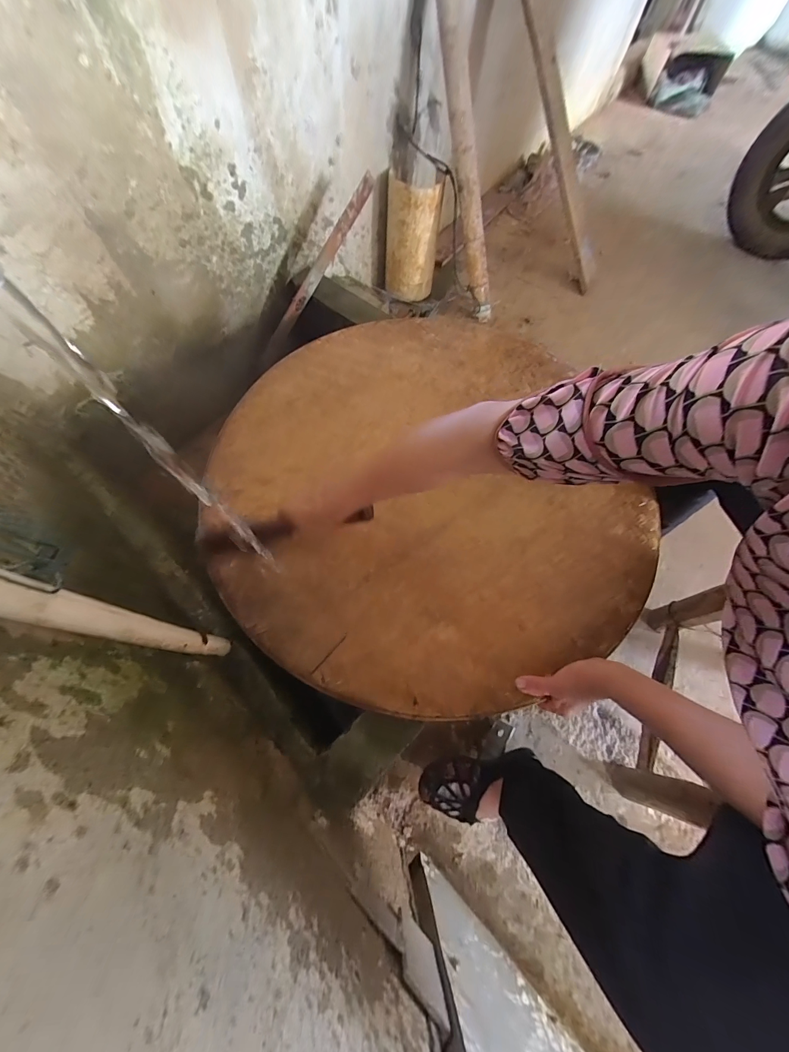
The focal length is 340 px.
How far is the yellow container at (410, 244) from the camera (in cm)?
104.1
